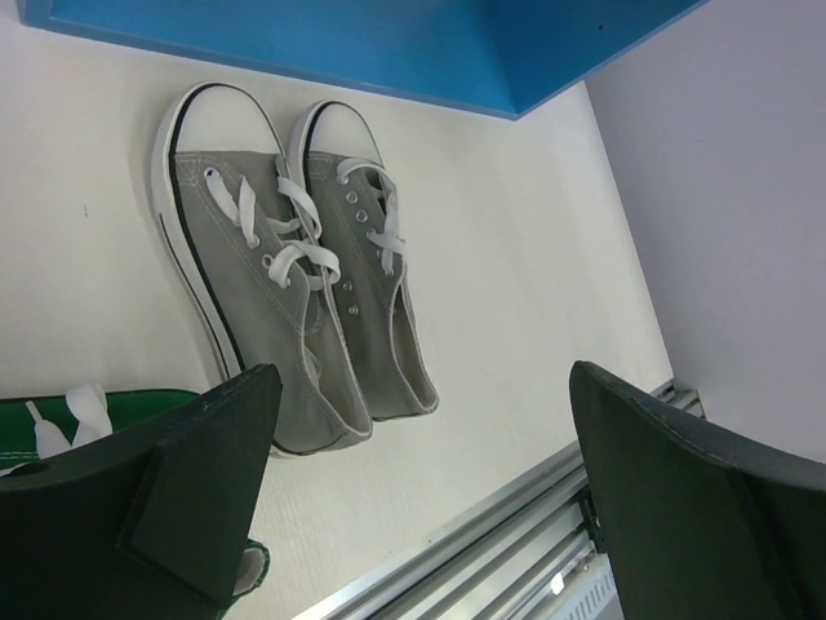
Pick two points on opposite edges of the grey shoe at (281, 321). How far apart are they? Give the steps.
True span: about 23.7 cm
Edges: (184, 96), (337, 449)
Span in the image = sqrt((337 - 184)^2 + (449 - 96)^2) = 385 px
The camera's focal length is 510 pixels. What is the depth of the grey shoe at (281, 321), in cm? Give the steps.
Distance = focal length * true span / span in the image = 510 * 23.7 / 385 = 31.4 cm
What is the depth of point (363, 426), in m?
0.30
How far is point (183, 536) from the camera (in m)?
0.10
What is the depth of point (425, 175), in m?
0.50
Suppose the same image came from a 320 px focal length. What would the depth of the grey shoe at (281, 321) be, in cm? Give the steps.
Distance = focal length * true span / span in the image = 320 * 23.7 / 385 = 19.7 cm
